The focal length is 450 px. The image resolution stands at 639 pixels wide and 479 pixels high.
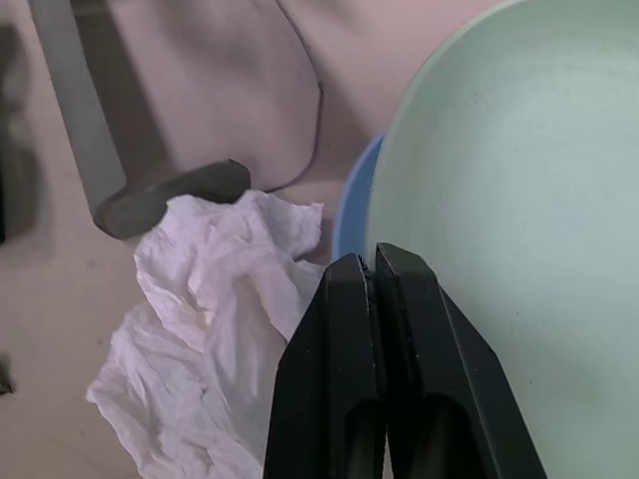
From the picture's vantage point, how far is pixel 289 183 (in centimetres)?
20.4

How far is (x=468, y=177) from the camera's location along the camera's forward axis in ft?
0.416

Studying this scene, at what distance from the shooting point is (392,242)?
0.349 ft

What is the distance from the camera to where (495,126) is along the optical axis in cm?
13.2

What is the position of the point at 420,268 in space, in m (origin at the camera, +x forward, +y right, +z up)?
(0.079, 0.018, -0.005)

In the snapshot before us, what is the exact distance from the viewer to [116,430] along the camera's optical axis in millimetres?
147

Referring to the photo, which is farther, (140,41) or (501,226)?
(140,41)

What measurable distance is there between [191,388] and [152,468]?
0.089 feet

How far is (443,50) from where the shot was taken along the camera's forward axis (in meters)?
0.117

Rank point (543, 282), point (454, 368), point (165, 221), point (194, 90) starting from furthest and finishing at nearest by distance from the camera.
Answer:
point (194, 90) → point (165, 221) → point (543, 282) → point (454, 368)

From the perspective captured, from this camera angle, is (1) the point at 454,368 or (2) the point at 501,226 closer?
(1) the point at 454,368

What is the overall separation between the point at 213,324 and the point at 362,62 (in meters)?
0.170

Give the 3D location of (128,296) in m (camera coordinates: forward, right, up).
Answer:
(0.178, -0.075, -0.023)

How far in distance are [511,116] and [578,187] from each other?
0.030 meters

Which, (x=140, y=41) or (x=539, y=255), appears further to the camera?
(x=140, y=41)

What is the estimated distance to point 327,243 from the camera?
7.49 inches

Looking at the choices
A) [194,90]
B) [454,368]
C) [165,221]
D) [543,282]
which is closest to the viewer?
[454,368]

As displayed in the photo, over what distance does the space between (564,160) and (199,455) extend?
0.150 meters

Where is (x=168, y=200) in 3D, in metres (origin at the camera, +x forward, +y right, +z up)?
(0.176, -0.059, 0.015)

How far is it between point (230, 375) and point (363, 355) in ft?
0.308

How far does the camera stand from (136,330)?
0.161m

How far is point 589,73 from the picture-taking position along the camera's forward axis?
14.2cm

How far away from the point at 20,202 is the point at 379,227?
0.165 metres
